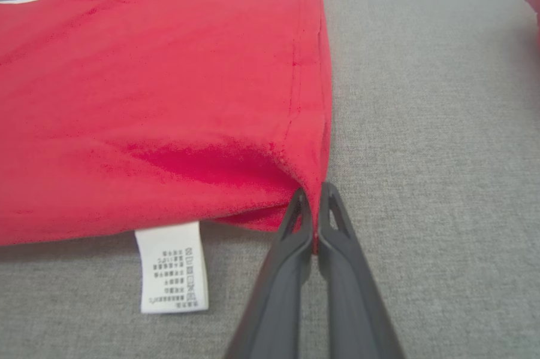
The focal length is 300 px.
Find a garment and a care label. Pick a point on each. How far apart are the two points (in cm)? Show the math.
Garment: at (106, 107), depth ≈ 16.5 cm
Care label: at (172, 266), depth ≈ 10.5 cm
Difference across the image ≈ 9.5 cm
Depth difference = 16.5 − 10.5 = 6.0 cm
Distance = √(difference across the image² + depth difference²) = √(9.5² + 6.0²) = 11.2 cm
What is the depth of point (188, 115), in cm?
15.7
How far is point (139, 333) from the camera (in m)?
0.104
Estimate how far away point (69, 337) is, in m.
0.105
